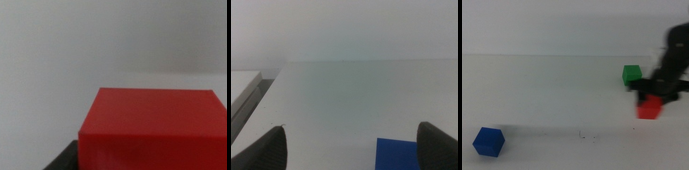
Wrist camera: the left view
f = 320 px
How much should the claw move across and up or down to aim at the cube at column 161, row 147?
Right: 1 millimetre; up: 15 millimetres
